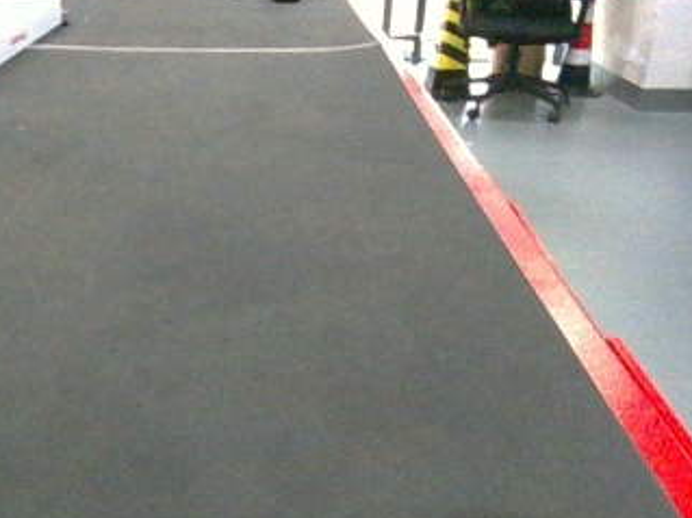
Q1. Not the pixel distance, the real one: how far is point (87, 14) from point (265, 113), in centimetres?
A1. My estimate is 81.1 centimetres.

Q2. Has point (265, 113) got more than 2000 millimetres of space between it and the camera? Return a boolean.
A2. False

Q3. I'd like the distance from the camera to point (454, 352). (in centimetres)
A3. About 59.5 centimetres.

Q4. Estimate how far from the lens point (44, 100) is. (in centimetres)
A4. Around 113.1 centimetres.

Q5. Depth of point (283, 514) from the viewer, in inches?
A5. I'd say 16.5 inches.

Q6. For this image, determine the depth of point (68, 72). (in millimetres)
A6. Looks like 1281 millimetres.

